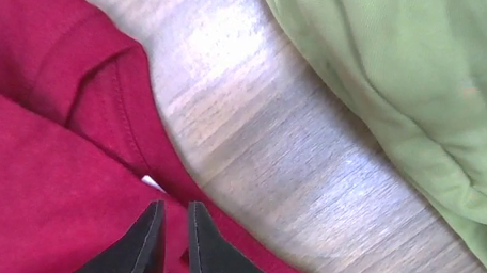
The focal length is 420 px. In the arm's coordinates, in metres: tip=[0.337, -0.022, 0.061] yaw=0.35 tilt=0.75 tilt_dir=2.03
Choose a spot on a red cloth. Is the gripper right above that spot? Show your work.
Red cloth: at (5, 131)
Spot straight below the gripper: (188, 190)
Offset right in the picture ≈ -0.082 m
Offset up in the picture ≈ 0.027 m
Picture right, in the arm's axes = (cos(yaw), sin(yaw)) = (cos(0.35), sin(0.35)) = (0.939, 0.343)
Picture up, in the arm's axes = (-sin(yaw), cos(yaw)) = (-0.343, 0.939)
Move = offset right × picture right + offset up × picture up = -0.082 × (0.939, 0.343) + 0.027 × (-0.343, 0.939) = (-0.086, -0.003) m
Goal = tip + move = (0.337, -0.022) + (-0.086, -0.003) = (0.251, -0.025) m
Distance to move = √((-0.086)² + (-0.003)²) = 0.086 m
Lined up (within 0.02 m)? 0.086 ≥ 0.02, so no
